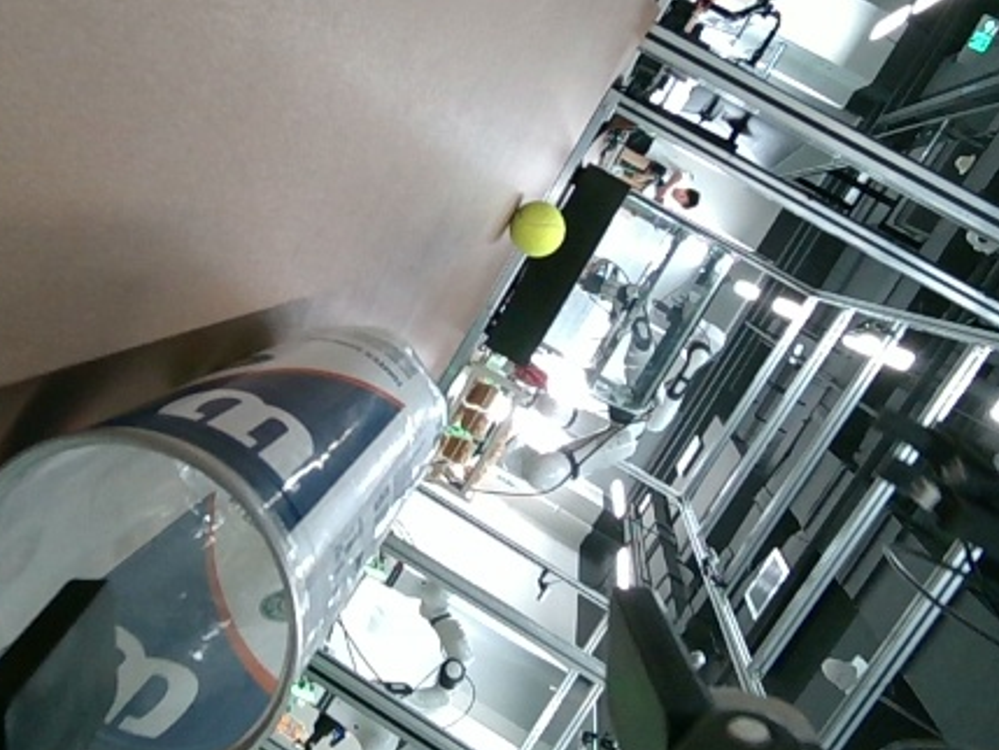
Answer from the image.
the can at <238, 588> ahead of fingertips along the approach axis:
48mm
the can at <238, 588> L/R of the gripper:
Left
